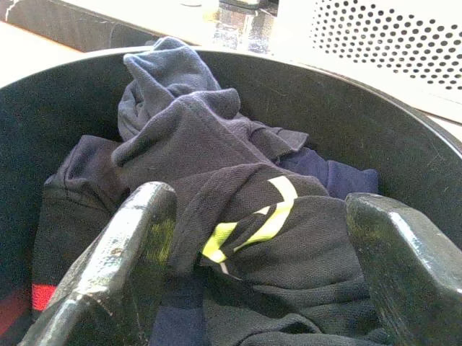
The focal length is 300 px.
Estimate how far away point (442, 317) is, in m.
0.057
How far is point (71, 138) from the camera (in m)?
0.221
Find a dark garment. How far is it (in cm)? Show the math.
Location: (341, 178)
Endpoints: (280, 159), (377, 190)
Size in the image = sqrt((377 - 280)**2 + (190 - 159)**2) = 102 px
Actual size ~ 7.9 cm
Distance from the camera = focal length * actual size / size in the image = 300 * 7.9 / 102 = 23.2 cm
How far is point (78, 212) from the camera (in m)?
0.189
